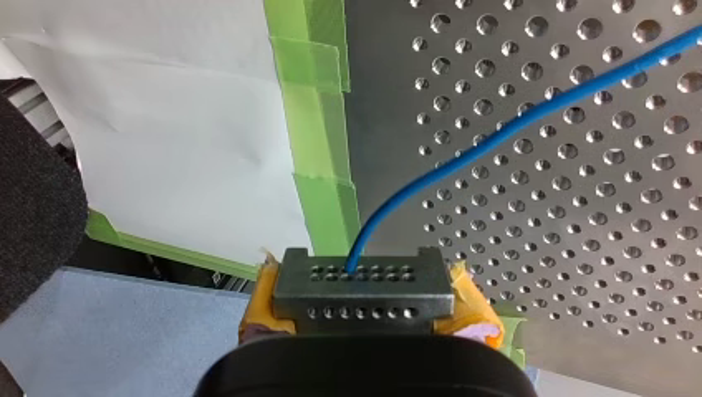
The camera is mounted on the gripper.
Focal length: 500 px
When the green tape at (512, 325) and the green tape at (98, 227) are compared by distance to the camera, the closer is the green tape at (512, 325).
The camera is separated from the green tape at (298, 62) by two hundred sixty-six millimetres.
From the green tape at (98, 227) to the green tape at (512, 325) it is four hundred fourteen millimetres.
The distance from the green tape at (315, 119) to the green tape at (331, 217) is eighty-one millimetres.
